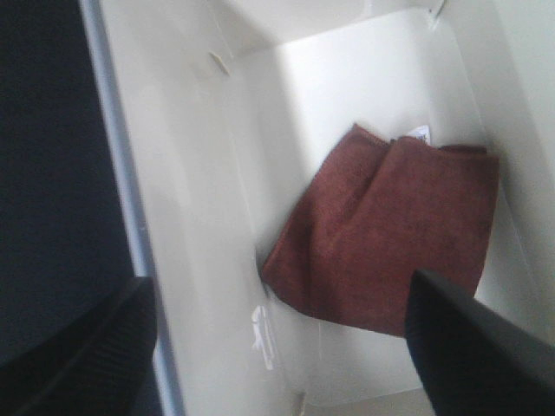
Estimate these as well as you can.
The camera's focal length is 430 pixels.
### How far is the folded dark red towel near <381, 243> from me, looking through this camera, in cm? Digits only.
34.0

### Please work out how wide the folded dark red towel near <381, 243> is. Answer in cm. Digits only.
15.3

